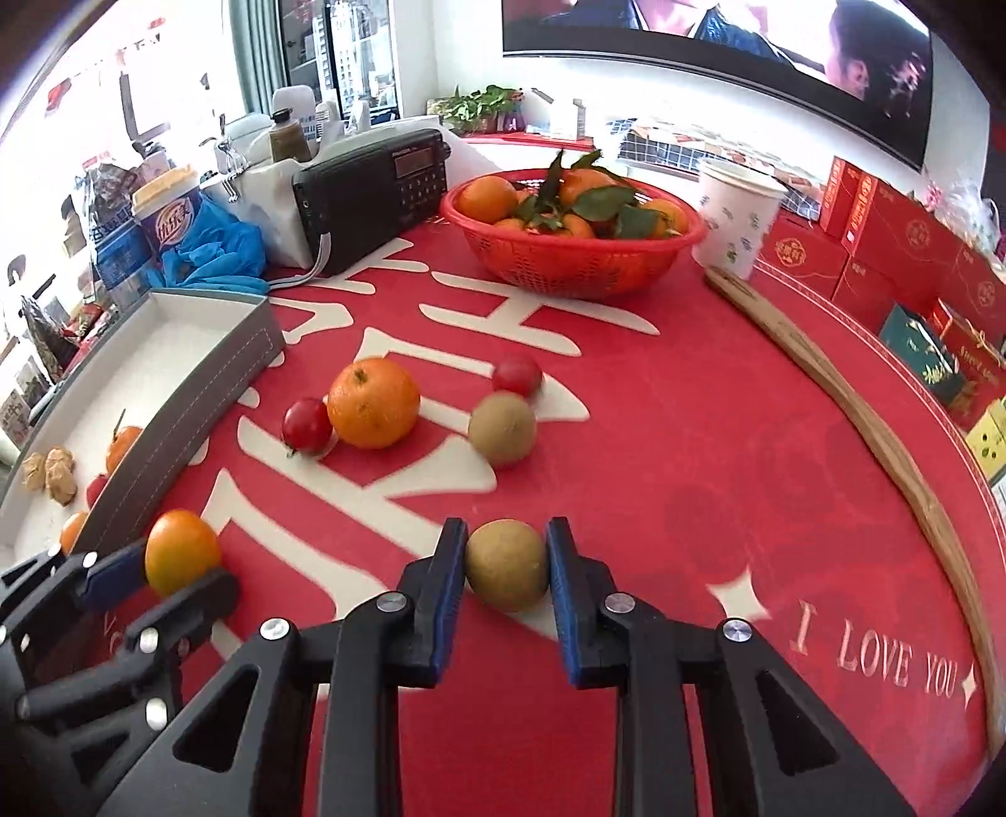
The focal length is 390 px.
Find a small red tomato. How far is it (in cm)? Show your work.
Location: (519, 376)
Edges: (493, 369), (542, 380)
Apparent size = √((542 − 493)² + (380 − 369)²) = 50 px
Actual size ≈ 2.1 cm
Distance = focal length × actual size ÷ apparent size = 390 × 2.1 ÷ 50 = 16.4 cm
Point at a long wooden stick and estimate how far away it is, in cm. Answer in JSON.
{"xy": [805, 352], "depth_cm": 18.0}
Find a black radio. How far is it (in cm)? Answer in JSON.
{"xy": [375, 191], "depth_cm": 24.6}
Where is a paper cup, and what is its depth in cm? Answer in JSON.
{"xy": [739, 205], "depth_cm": 19.9}
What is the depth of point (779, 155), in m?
0.97
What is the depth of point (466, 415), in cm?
16.5
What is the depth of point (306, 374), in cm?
18.8
